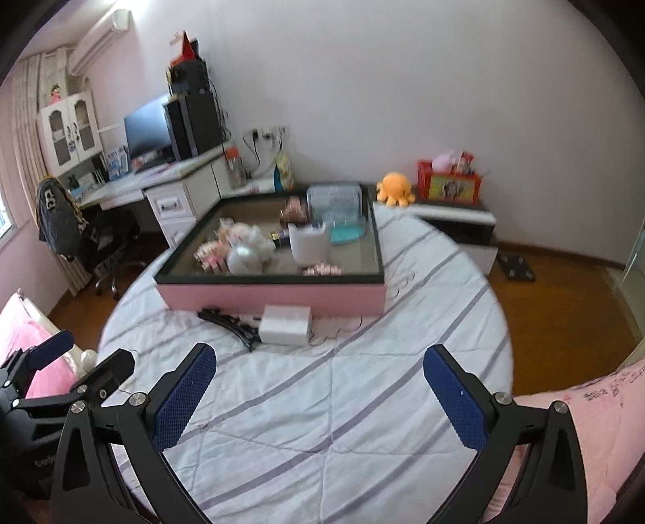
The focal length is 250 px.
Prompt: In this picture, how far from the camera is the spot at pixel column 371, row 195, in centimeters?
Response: 120.4 centimeters.

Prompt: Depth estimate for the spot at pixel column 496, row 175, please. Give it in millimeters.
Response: 1137 millimeters.

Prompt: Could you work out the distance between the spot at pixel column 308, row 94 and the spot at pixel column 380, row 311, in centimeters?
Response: 132.9 centimeters.

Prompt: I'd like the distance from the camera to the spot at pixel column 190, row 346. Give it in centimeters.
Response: 25.2 centimeters.

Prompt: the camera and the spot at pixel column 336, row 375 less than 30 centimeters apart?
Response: Yes.

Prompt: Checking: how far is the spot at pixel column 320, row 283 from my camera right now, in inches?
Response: 9.5 inches.

